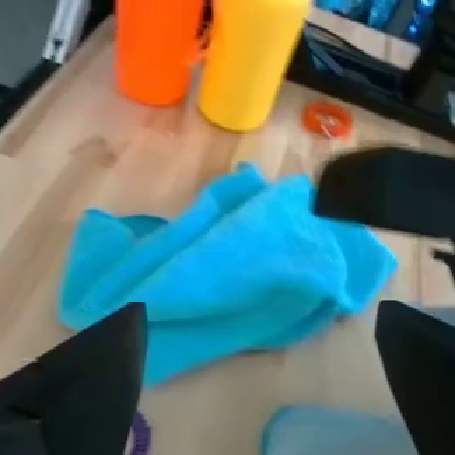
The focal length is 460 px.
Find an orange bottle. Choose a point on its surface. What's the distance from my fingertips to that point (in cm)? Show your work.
Where the fingertips would meet: pixel (273, 326), depth ~ 10.9 cm
Orange bottle: pixel (157, 23), depth ~ 36.6 cm
Forward = object depth - fingertip depth = 36.6 - 10.9 = 25.7 cm
Right of the fingertips ~ -6.8 cm
Down from the fingertips ~ -20.1 cm
Straight-line distance = sqrt(forward**2 + right**2 + down**2) = sqrt(25.7**2 + (-6.8)**2 + (-20.1)**2) = 33.3 cm
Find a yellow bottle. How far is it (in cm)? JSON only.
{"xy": [256, 25], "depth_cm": 35.2}
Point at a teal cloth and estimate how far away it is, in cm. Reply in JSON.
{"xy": [245, 272], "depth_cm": 29.5}
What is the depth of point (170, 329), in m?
0.28
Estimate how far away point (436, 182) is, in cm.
13.8
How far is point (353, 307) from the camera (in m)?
0.34
